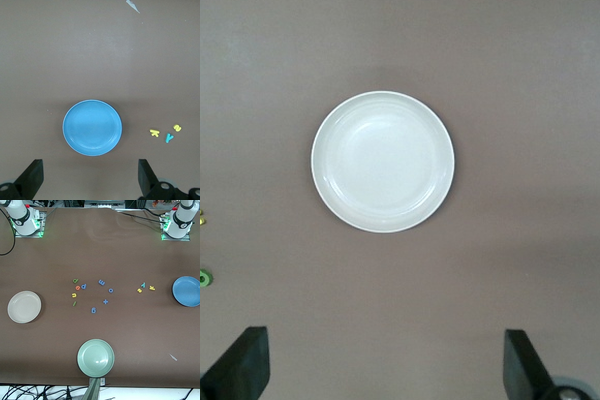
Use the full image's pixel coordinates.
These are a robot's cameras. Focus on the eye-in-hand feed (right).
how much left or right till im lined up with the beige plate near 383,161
1.3 inches left.
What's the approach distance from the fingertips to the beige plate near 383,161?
16.6 inches.
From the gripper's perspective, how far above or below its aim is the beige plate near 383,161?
2.2 inches up.
